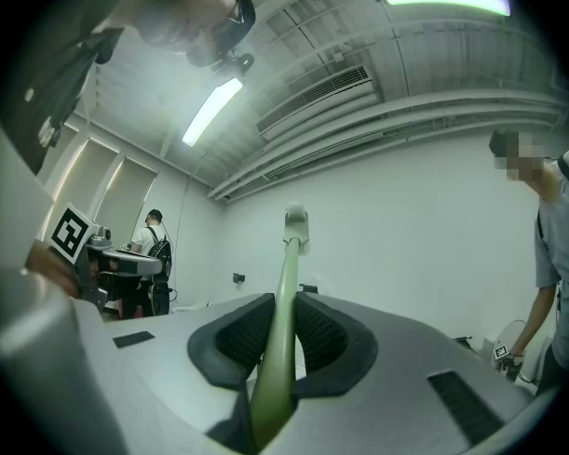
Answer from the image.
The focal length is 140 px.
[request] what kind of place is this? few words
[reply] indoor room with white walls
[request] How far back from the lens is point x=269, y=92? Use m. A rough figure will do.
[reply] Looking through the camera, point x=269, y=92 is about 1.1m away.
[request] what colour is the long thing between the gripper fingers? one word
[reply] Green
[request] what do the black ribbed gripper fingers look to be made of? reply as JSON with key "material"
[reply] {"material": "rubber or soft plastic"}
